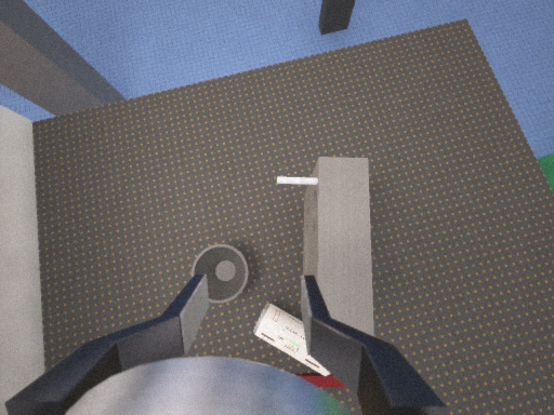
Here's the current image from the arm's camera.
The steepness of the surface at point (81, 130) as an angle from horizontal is 0°.
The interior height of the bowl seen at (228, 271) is 0.04 m.
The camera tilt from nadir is 11°.
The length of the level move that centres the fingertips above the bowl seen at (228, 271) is 0.09 m.
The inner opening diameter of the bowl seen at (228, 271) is 0.09 m.
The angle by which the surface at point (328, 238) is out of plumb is 90°.
